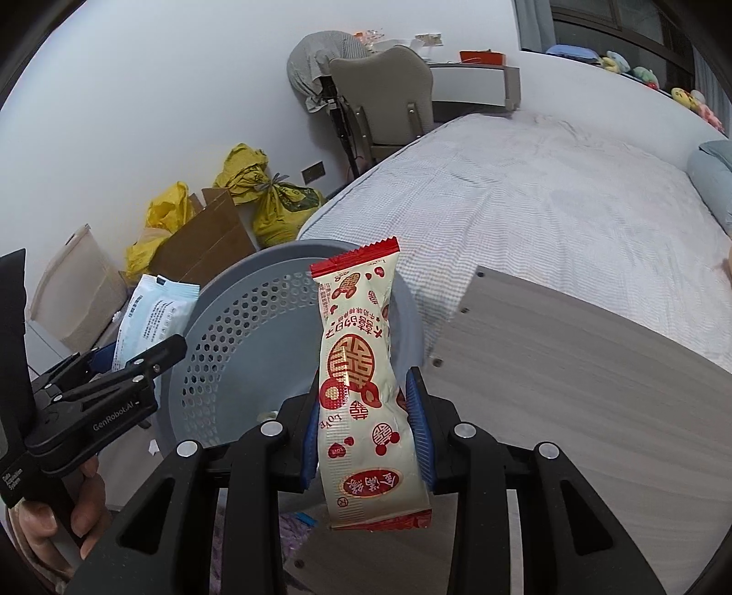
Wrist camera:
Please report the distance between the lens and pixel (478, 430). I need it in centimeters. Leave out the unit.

7.4

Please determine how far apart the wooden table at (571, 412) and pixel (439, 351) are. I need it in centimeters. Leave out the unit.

11.9

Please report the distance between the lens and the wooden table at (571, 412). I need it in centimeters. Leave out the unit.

15.7

